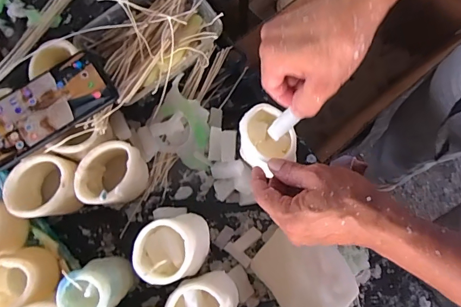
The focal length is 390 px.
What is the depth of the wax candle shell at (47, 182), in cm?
46.7
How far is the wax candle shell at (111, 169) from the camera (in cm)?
47.8
